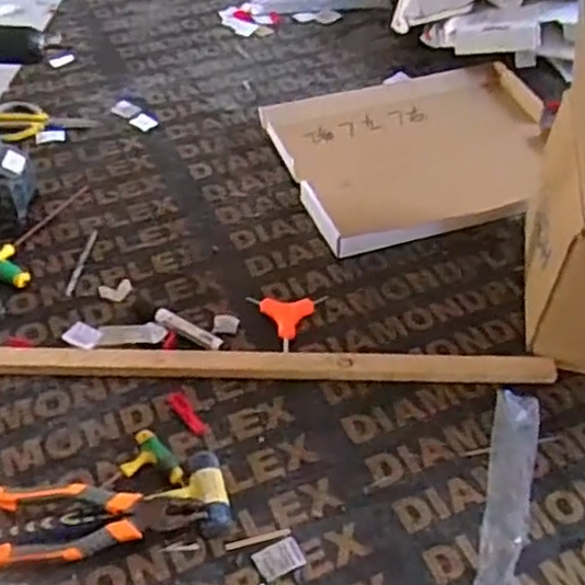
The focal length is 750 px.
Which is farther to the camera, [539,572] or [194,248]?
[194,248]

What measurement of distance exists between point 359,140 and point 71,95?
480 millimetres

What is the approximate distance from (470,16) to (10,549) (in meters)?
1.051

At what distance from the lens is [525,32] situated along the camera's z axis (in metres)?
1.203

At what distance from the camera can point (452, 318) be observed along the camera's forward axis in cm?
90.3

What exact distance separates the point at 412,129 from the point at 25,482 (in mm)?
779

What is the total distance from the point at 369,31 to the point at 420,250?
0.595 meters

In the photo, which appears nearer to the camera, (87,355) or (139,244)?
(87,355)

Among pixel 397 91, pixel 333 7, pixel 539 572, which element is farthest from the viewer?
pixel 333 7

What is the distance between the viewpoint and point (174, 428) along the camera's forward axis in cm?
77.7

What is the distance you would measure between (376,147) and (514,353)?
445 mm

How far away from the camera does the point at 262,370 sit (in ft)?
2.691

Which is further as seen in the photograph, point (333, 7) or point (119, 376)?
point (333, 7)

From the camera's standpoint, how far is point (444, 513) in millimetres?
723

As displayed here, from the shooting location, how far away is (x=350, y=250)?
0.965 meters

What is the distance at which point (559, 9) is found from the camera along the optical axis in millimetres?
1191

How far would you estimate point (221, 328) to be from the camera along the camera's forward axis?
2.875ft

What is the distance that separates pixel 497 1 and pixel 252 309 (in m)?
0.704

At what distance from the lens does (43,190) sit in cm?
106.5

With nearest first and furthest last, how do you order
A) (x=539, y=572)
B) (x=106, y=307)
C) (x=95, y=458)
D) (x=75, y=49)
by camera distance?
(x=539, y=572)
(x=95, y=458)
(x=106, y=307)
(x=75, y=49)

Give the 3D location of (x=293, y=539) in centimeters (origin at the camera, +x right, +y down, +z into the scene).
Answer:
(0.0, 22.9, 69.1)

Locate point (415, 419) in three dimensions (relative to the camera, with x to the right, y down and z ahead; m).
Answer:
(0.131, 0.135, 0.796)

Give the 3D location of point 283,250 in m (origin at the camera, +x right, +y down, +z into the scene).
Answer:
(-0.012, -0.055, 0.977)
